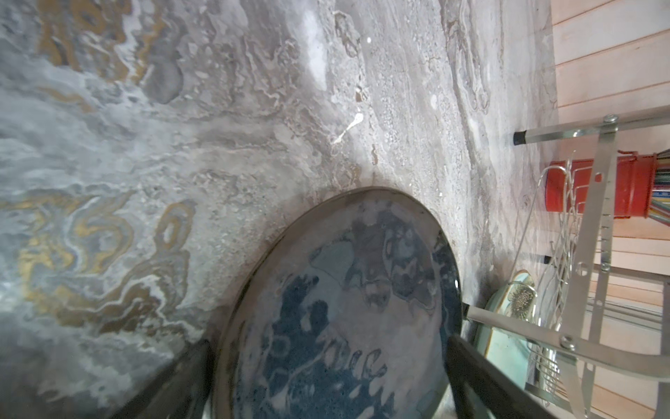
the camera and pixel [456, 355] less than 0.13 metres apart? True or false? True
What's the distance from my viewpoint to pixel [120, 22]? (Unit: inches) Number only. 2.9
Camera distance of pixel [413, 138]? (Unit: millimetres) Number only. 173
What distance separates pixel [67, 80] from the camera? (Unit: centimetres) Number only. 6.9
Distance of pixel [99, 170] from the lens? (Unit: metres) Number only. 0.074
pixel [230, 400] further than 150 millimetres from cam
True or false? False
